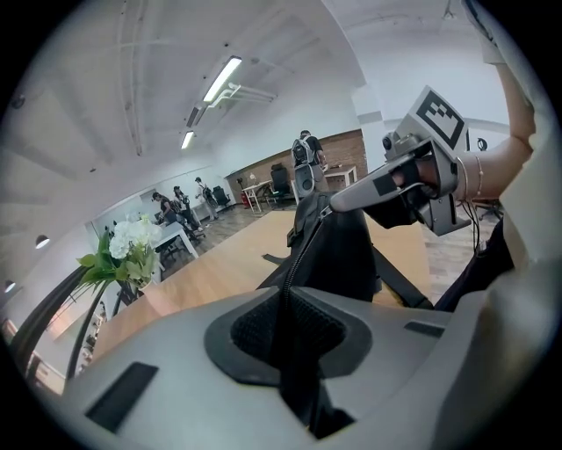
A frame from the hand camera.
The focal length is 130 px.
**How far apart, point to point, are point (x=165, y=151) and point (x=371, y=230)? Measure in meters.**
Somewhere around 6.150 m.

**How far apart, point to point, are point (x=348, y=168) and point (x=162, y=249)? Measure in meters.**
Somewhere around 4.242 m.

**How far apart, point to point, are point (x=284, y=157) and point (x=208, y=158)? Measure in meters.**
Somewhere around 3.639 m.

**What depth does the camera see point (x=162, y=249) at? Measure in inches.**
The depth is 93.5 in.

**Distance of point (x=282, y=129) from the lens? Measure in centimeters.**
Approximately 276.7 cm.

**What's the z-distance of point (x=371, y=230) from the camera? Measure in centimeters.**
39.0 cm or so.

